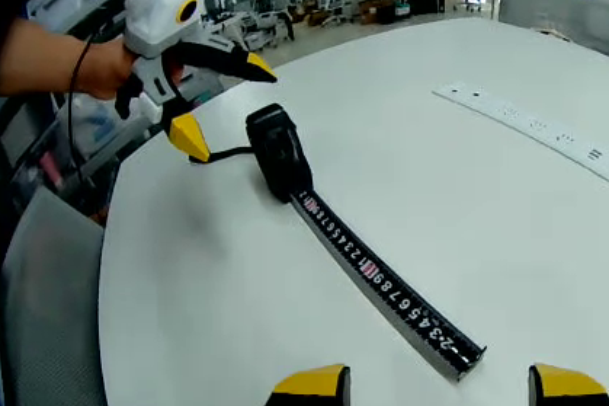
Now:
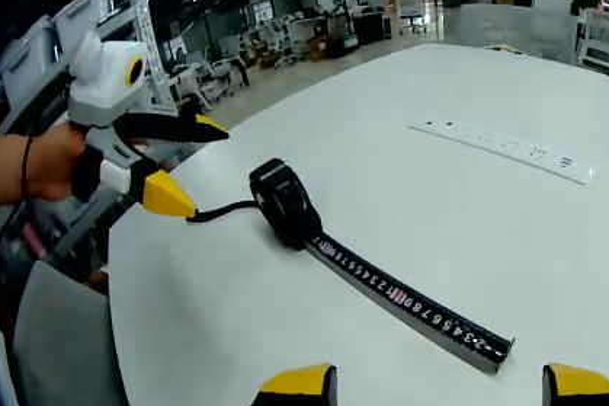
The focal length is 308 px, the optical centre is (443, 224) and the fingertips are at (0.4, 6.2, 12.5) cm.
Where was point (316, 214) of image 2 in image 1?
[307, 167]
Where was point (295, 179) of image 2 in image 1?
[290, 127]
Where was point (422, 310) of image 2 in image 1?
[391, 290]
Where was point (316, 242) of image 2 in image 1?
[301, 196]
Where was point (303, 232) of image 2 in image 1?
[290, 183]
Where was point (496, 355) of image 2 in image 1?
[462, 361]
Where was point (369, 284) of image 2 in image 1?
[343, 251]
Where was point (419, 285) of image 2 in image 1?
[397, 262]
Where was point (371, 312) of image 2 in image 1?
[340, 281]
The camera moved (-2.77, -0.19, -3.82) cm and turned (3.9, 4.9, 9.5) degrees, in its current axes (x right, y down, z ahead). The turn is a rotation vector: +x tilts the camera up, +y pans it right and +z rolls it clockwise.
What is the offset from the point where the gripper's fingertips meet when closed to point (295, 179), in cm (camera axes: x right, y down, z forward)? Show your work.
Match in image 1: (290, 127)
Lens distortion: too large to triangulate
Depth by eye ≈ 28.8 cm
Right of the camera ≈ -15.1 cm
Down from the camera ≈ -4.6 cm
Offset = (right, down, depth) − fingertips = (-15.1, -4.6, 28.8) − (0.4, 6.2, 12.5) = (-15.5, -10.8, 16.3) cm
Would the fingertips close on that exact spot? no
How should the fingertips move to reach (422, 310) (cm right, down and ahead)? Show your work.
Match in image 1: (391, 290)
Lens distortion: small
Corrected for the turn = (391, 290) rotated by (-3.9, -4.9, -9.5) degrees = (376, 324)
Parallax in x = 376 − 422 = -46 px
Pixels from centre = 376 − 443 = -67 px
Depth = (focal length × move right − pixels from centre × move ahead) / parallax = (308 × (-2.77) − (-67) × (-3.82)) / (-46) = (-853.16 − 255.94) / (-46) = -1109.1 / (-46) = 24.1 cm
Right of the camera ≈ -1.7 cm
Down from the camera ≈ 6.9 cm
Offset = (right, down, depth) − fingertips = (-1.7, 6.9, 24.1) − (0.4, 6.2, 12.5) = (-2.1, 0.7, 11.6) cm
Would the fingertips close on that exact spot? no
